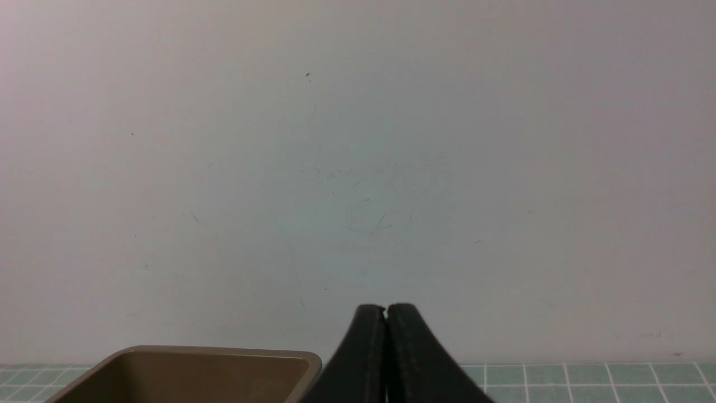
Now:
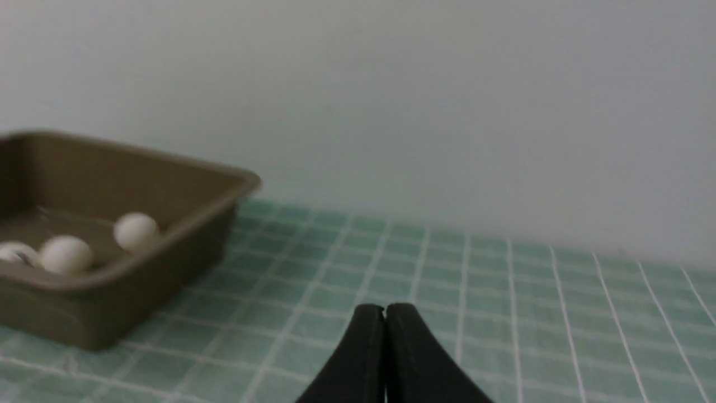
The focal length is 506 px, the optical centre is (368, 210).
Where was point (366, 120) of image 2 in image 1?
[403, 279]
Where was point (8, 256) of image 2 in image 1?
out of view
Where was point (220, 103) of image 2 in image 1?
[277, 290]
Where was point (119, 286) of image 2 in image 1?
out of view
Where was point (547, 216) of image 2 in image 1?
[591, 332]
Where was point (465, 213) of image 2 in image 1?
[514, 343]
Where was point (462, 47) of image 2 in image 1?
[469, 206]
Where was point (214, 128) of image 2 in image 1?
[276, 312]
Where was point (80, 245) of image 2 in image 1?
out of view
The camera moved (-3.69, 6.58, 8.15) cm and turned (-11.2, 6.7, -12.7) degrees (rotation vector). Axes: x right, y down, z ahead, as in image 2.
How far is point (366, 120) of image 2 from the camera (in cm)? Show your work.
Match in image 1: (403, 279)
Lens distortion: small
Without the rotation = (403, 279) rotated by (11.2, -6.7, 12.7) degrees = (339, 180)
Shift in y = 180 - 120 = 60 px
Pixels from centre = 180 - 210 = -30 px
Depth = (focal length × move down - pixels from centre × move ahead) / shift = (506 × 6.58 - (-30) × 8.15) / 60 = (3329.48 - (-244.5)) / 60 = 3573.98 / 60 = 59.6 cm
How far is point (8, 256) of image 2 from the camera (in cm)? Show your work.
Match in image 1: out of view, so can't triangulate
Depth ≈ 40.9 cm
